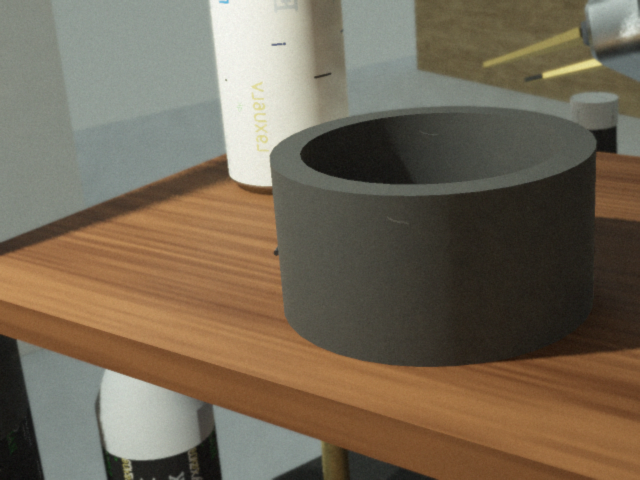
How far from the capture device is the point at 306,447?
7.256 feet

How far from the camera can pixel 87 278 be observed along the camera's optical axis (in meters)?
0.35

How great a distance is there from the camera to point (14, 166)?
260.0cm

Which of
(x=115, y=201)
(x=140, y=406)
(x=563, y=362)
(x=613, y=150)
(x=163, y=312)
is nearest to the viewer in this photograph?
(x=563, y=362)

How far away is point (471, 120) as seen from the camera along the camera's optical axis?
329 mm

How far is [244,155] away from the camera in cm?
41.6

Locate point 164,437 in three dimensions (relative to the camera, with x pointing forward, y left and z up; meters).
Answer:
(0.504, 0.077, -0.098)

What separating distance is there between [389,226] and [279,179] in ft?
0.13

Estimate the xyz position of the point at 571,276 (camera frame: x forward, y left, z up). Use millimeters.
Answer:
(276, -68, -10)

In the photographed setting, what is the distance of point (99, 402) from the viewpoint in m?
0.52

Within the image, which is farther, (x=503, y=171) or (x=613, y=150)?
(x=613, y=150)

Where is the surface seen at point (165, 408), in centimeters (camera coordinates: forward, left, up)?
(50.3, 7.6, -8.3)

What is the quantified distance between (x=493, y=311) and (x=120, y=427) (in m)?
0.29

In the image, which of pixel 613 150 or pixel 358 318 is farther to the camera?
pixel 613 150

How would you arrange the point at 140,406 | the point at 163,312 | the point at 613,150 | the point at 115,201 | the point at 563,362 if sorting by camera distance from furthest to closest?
the point at 613,150 → the point at 140,406 → the point at 115,201 → the point at 163,312 → the point at 563,362

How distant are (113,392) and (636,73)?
1.795 ft

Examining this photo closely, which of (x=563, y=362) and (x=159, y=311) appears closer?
(x=563, y=362)

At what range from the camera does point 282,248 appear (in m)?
0.29

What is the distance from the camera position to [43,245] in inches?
15.10

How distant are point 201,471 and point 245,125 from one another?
20.2 cm

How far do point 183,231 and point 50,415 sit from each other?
2169 millimetres

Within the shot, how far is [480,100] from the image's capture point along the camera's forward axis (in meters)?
5.11

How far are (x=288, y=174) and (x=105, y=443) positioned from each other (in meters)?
0.28
